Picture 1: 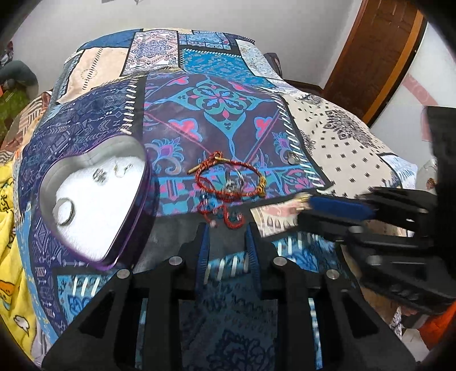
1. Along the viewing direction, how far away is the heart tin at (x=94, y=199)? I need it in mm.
94 millimeters
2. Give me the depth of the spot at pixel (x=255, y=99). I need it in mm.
215 millimeters
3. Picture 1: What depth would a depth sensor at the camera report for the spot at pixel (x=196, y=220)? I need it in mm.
130 millimeters
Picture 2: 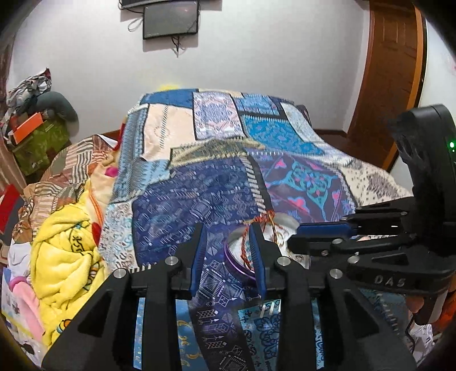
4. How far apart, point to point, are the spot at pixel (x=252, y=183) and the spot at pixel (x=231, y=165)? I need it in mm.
49 millimeters
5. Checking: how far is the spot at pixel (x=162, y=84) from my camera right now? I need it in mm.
1124 millimeters
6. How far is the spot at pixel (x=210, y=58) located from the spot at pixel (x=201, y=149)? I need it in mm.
1083 millimeters
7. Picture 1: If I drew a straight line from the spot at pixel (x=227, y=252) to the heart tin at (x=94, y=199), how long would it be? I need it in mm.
102 millimeters
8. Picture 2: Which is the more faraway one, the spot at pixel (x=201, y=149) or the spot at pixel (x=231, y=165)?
the spot at pixel (x=201, y=149)
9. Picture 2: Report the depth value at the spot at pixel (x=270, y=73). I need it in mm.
1269 millimeters
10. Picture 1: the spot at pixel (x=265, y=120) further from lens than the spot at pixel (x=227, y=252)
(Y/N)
Y
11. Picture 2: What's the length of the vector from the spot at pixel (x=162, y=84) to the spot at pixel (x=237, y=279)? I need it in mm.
1390 millimeters
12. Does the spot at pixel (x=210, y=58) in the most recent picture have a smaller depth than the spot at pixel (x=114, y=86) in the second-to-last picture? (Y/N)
N
